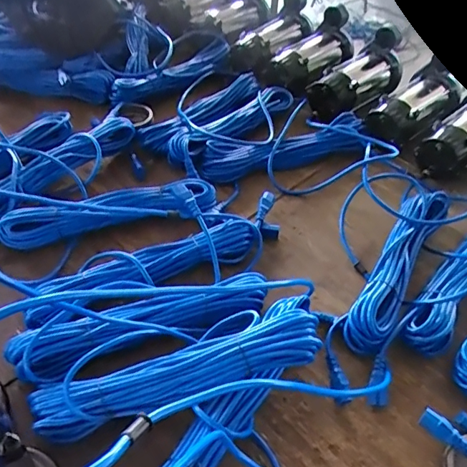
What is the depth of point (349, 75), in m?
1.014
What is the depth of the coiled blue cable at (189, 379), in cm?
56.1
